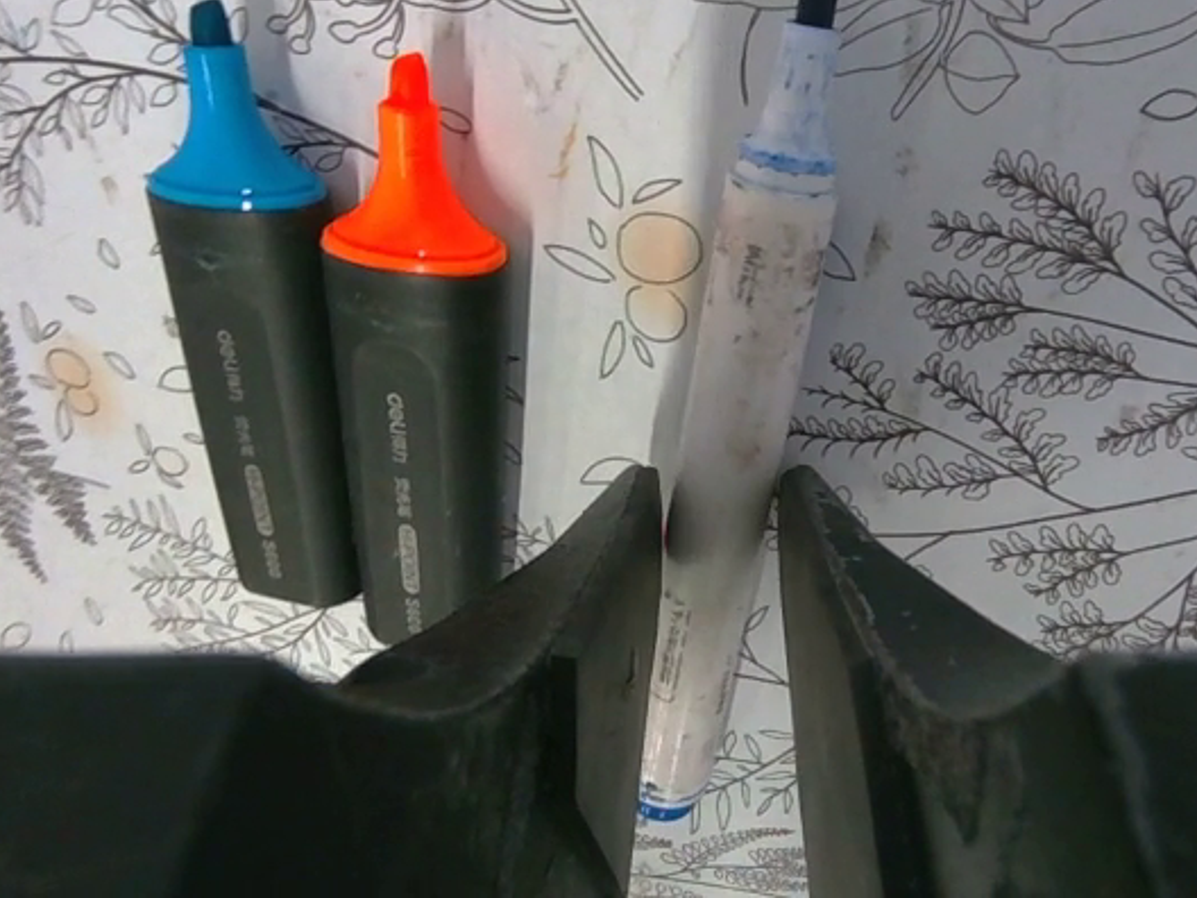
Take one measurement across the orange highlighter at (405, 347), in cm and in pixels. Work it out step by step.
Physical size ≈ 2.5 cm
Edges: (333, 353), (503, 339)
Apparent size = sqrt((503 - 333)^2 + (353 - 339)^2) = 171 px
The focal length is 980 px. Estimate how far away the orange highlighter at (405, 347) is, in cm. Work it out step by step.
Depth = focal length * physical size / apparent size = 980 * 2.5 / 171 = 14.3 cm
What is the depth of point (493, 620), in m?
0.087
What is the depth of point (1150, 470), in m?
0.138
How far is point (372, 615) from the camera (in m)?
0.167
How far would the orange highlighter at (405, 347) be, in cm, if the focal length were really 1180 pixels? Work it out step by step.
Depth = focal length * physical size / apparent size = 1180 * 2.5 / 171 = 17.3 cm
